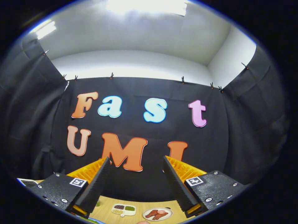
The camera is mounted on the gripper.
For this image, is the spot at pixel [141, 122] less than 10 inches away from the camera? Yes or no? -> no
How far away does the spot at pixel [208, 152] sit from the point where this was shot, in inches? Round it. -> 23 inches.
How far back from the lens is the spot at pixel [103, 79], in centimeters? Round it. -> About 95 centimeters from the camera.
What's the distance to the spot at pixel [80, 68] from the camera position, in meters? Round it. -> Somewhere near 1.17 meters.
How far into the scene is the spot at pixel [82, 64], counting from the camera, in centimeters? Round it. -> 121 centimeters or so.
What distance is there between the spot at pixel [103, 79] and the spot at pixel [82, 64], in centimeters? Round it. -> Just about 78 centimeters.
